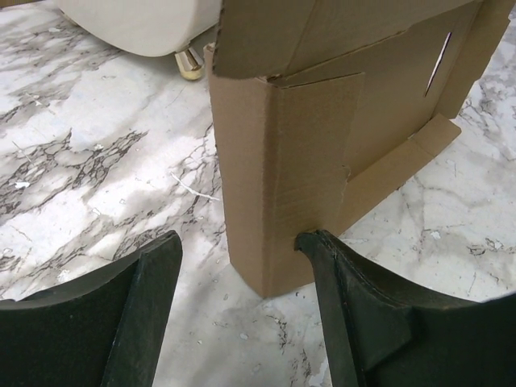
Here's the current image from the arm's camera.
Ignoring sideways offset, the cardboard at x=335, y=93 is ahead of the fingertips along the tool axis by 0.9 cm.
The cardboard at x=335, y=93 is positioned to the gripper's right.
